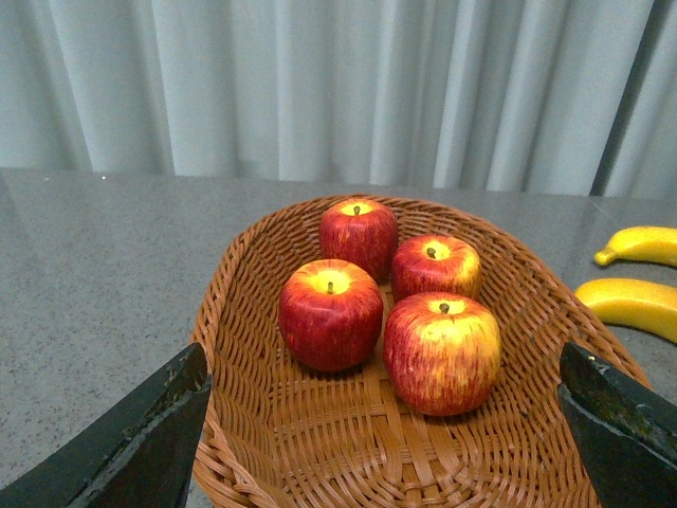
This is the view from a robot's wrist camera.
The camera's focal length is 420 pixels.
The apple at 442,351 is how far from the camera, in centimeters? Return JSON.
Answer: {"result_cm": 22.3}
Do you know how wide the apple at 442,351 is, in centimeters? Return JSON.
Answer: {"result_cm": 6.5}
